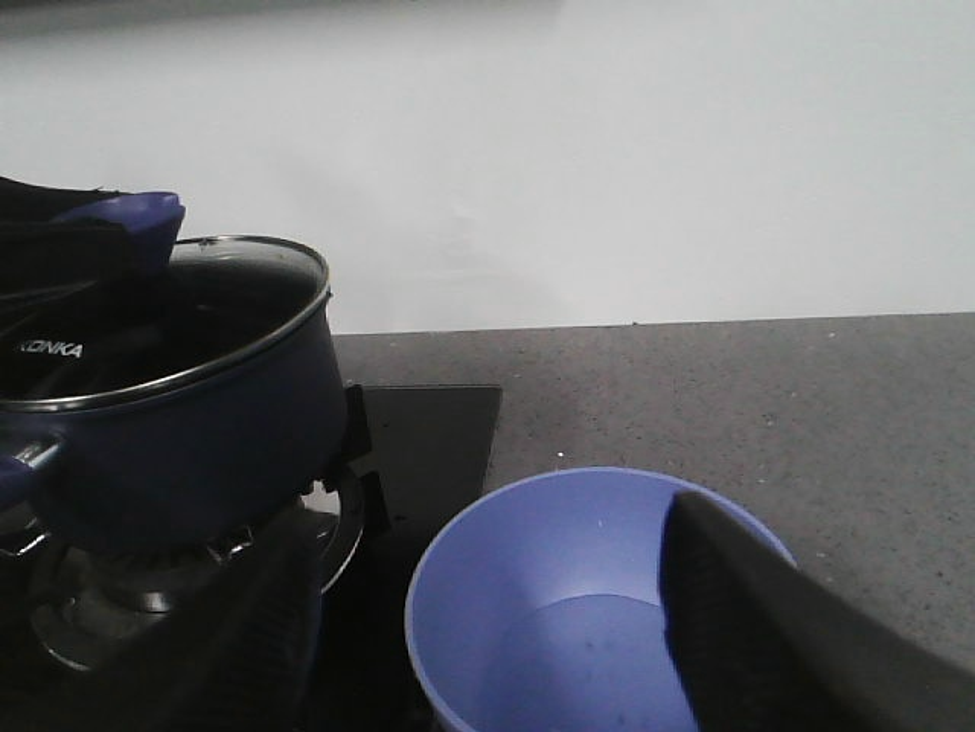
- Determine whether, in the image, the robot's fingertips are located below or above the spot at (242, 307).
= below
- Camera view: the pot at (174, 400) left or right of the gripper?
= left
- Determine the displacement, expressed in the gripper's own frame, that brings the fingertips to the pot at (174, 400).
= left: 12.7 cm, down: 5.5 cm, forward: 18.0 cm
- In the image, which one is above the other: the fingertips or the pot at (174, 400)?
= the pot at (174, 400)
